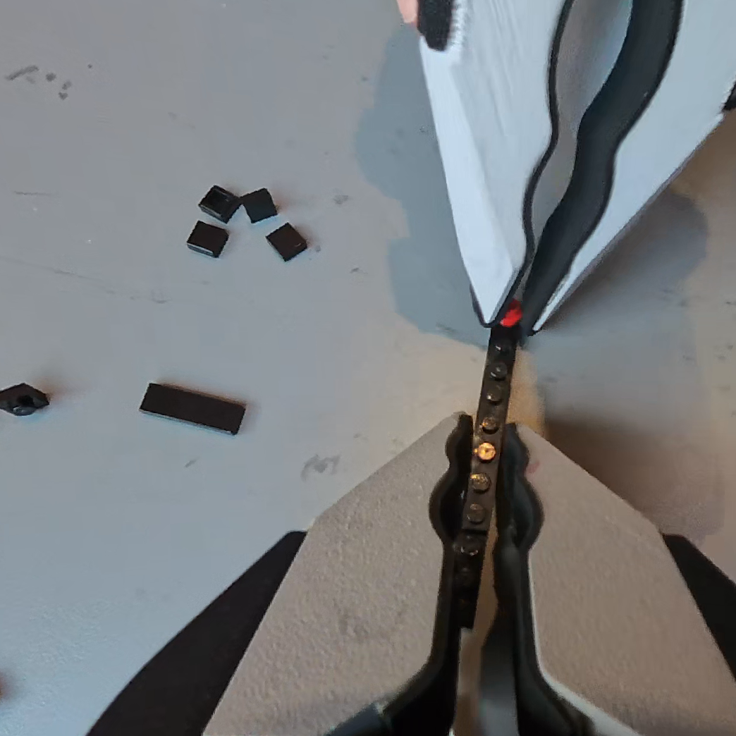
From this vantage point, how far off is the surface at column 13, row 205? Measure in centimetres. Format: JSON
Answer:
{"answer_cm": 19.0}
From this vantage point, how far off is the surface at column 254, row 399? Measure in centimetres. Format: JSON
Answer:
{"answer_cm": 16.1}
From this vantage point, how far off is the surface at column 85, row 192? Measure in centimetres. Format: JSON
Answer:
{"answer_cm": 19.0}
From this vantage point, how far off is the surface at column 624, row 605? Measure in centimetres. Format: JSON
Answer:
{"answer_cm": 7.1}
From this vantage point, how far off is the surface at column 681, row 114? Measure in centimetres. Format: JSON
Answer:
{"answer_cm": 11.6}
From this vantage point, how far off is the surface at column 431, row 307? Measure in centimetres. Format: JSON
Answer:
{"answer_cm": 16.7}
